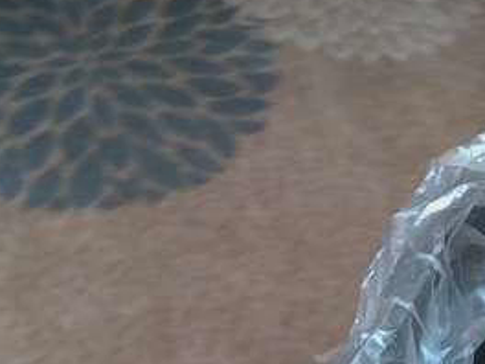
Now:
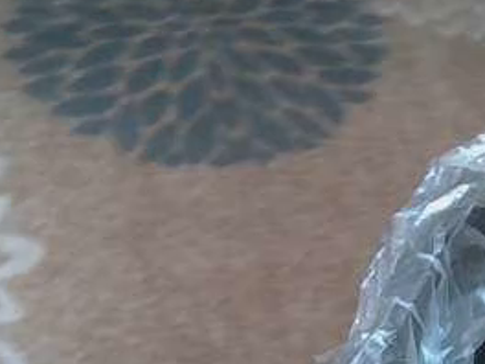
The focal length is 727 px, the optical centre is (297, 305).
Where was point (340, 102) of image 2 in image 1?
[233, 133]
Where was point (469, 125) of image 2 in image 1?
[364, 150]
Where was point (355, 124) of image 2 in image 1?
[248, 155]
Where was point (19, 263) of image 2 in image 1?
out of view
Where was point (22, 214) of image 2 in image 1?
out of view
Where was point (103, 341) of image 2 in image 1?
out of view
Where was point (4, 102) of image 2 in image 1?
out of view
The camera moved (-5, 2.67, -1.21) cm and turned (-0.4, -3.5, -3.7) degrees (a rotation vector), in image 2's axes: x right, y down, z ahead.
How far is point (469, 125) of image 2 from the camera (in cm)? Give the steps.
Same point in image 1: (364, 150)
Lens distortion: small
With the camera's turn undone = (364, 150) rotated by (0.4, 3.5, 3.7) degrees = (419, 150)
Shift in x = 419 - 469 = -50 px
Pixels from centre = 419 - 297 = 122 px
Depth = (focal length * move right - pixels from centre * move ahead) / shift = (727 * (-5) - 122 * (-1.21)) / (-50) = (-3635 - (-147.62)) / (-50) = -3487.38 / (-50) = 69.7 cm
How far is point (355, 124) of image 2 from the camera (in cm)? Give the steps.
Same point in image 1: (248, 155)
Lens distortion: small
With the camera's turn undone = (248, 155) rotated by (0.4, 3.5, 3.7) degrees = (302, 149)
Shift in x = 302 - 355 = -53 px
Pixels from centre = 302 - 297 = 5 px
Depth = (focal length * move right - pixels from centre * move ahead) / shift = (727 * (-5) - 5 * (-1.21)) / (-53) = (-3635 - (-6.05)) / (-53) = -3628.95 / (-53) = 68.5 cm
